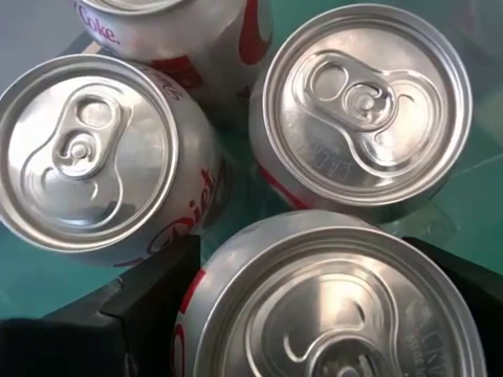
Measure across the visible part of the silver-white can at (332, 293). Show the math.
Actual size: about 5.7 cm
Edges: (189, 293), (460, 293)
Size in the image = 460 - 189 = 271 px
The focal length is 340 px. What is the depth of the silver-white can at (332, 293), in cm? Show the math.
Depth = focal length * actual size / size in the image = 340 * 5.7 / 271 = 7.2 cm
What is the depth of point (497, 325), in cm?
6.7
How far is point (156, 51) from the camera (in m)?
0.116
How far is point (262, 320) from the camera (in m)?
0.066
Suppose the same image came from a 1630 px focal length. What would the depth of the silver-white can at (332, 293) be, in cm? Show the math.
Depth = focal length * actual size / size in the image = 1630 * 5.7 / 271 = 34.3 cm
